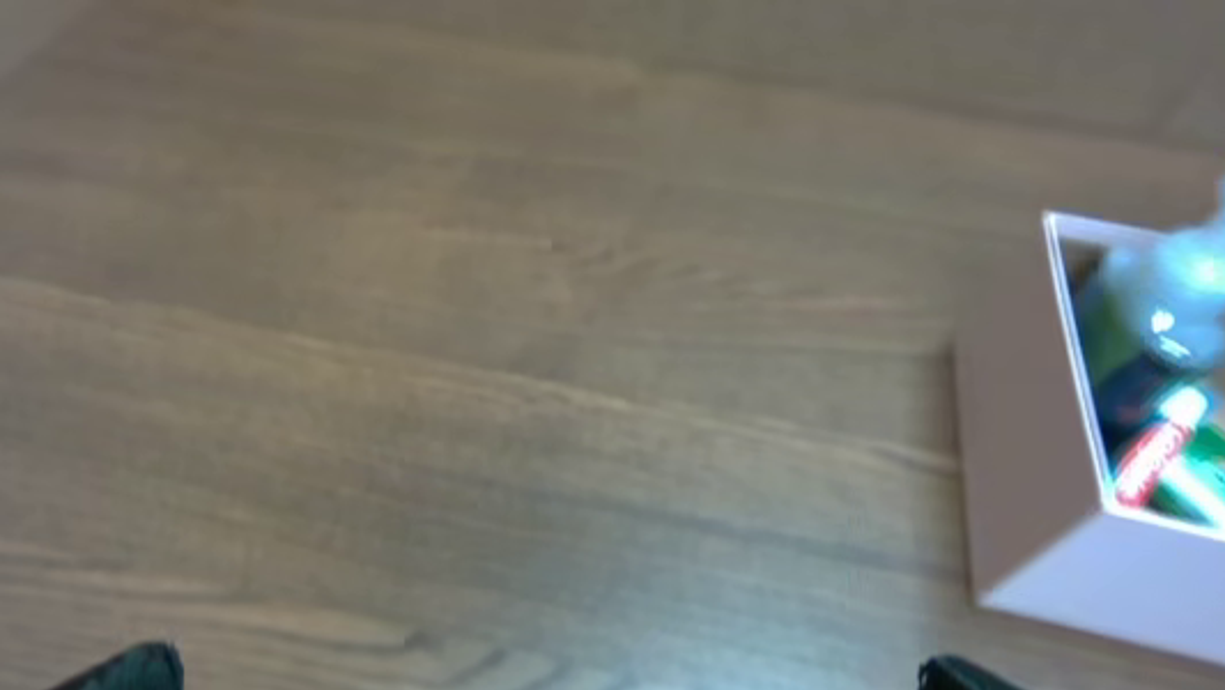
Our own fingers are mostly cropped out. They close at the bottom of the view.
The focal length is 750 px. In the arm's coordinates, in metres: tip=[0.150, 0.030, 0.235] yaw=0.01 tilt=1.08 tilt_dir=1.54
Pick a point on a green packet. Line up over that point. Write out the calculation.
Green packet: at (1223, 493)
Where the gripper would land: below the picture
Gap right in the picture ≈ 0.362 m
Gap up in the picture ≈ 0.163 m
Picture right, in the arm's axes = (cos(yaw), sin(yaw)) = (cos(0.01), sin(0.01)) = (1.000, 0.010)
Picture up, in the arm's axes = (-sin(yaw), cos(yaw)) = (-0.010, 1.000)
Move = gap right × picture right + gap up × picture up = 0.362 × (1.000, 0.010) + 0.163 × (-0.010, 1.000) = (0.360, 0.167) m
Target = tip + move = (0.150, 0.030) + (0.360, 0.167) = (0.510, 0.197) m
Length of the move = √(0.360² + 0.167²) = 0.397 m
Already lined up (within 0.02 m)? 0.397 ≥ 0.02, so no
